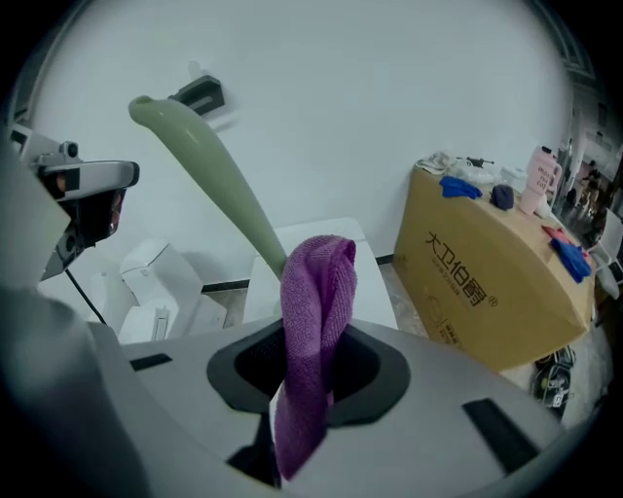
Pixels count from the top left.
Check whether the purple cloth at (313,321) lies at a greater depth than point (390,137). no
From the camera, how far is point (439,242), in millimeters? around 460 millimeters
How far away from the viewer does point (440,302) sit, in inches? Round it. around 19 inches
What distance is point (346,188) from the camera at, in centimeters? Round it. around 59 centimeters
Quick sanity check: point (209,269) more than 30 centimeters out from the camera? yes
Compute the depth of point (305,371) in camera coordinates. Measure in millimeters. around 69 millimeters
